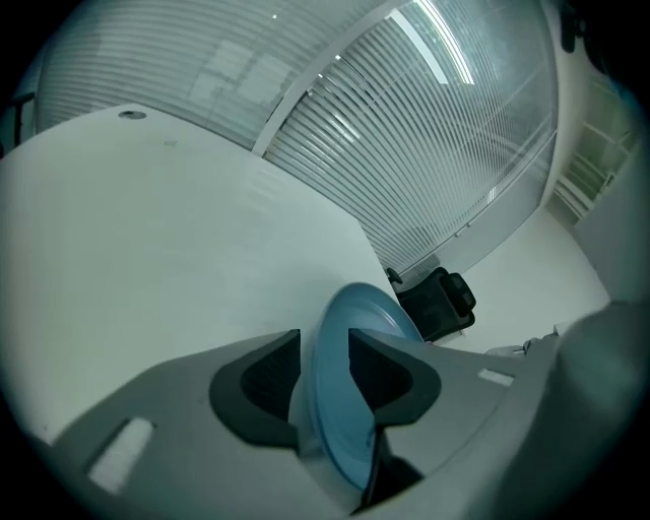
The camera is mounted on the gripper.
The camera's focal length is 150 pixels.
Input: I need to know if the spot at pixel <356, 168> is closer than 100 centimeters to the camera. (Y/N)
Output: Y
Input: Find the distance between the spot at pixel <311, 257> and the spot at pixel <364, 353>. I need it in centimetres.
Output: 17.6
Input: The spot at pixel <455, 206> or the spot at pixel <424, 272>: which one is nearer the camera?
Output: spot at pixel <455, 206>
